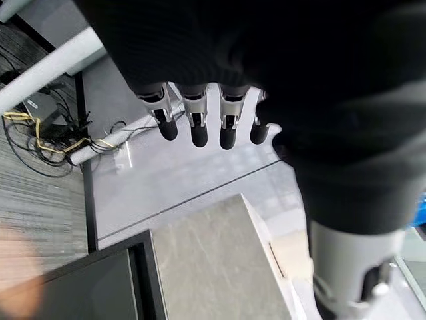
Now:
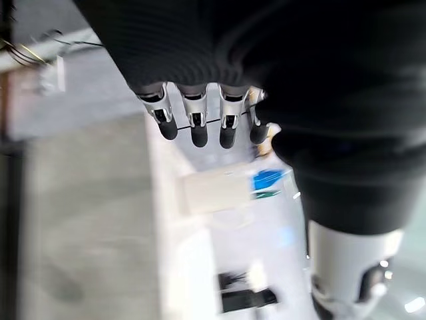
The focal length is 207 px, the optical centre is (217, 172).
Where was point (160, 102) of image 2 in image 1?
on the gripper
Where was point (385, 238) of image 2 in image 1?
on the gripper
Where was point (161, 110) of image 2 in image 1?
on the gripper
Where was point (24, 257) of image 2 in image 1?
out of view
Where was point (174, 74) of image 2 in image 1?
on the gripper
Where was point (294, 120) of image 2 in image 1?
on the gripper
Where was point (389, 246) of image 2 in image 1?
on the gripper
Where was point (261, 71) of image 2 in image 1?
on the gripper
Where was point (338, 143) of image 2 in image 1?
on the gripper
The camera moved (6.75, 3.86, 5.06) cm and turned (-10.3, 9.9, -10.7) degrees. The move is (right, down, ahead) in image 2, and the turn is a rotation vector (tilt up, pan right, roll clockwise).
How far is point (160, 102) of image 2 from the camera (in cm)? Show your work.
Same point in image 1: it moves with the camera, so can't triangulate
Depth: about 13.5 cm
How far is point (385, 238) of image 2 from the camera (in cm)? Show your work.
Same point in image 1: it moves with the camera, so can't triangulate
Depth: about 6.0 cm
